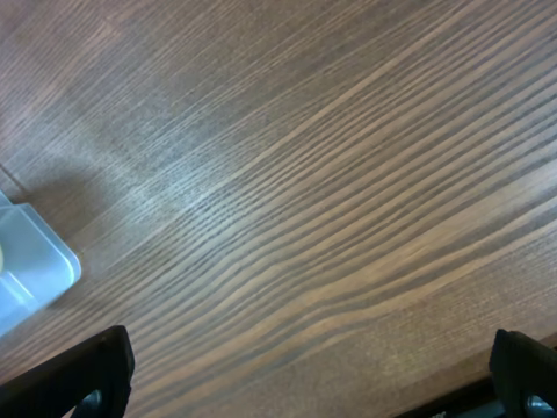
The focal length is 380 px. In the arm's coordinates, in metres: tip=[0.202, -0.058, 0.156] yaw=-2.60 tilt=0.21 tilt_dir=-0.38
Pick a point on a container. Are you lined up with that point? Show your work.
Container: pixel (40, 274)
Going straight down, the gripper lands at: (354, 195)
Error right in the picture ≈ -0.259 m
Error up in the picture ≈ -0.076 m
Picture right, in the arm's axes = (cos(yaw), sin(yaw)) = (cos(-2.60), sin(-2.60)) = (-0.857, -0.516)
Picture up, in the arm's axes = (-sin(yaw), cos(yaw)) = (0.516, -0.857)
Move = error right × picture right + error up × picture up = -0.259 × (-0.857, -0.516) + (-0.076) × (0.516, -0.857) = (0.183, 0.199) m
Goal = tip + move = (0.202, -0.058) + (0.183, 0.199) = (0.385, 0.141) m
Distance to move = √(0.183² + 0.199²) = 0.270 m
Lined up (within 0.02 m)? 0.270 ≥ 0.02, so no
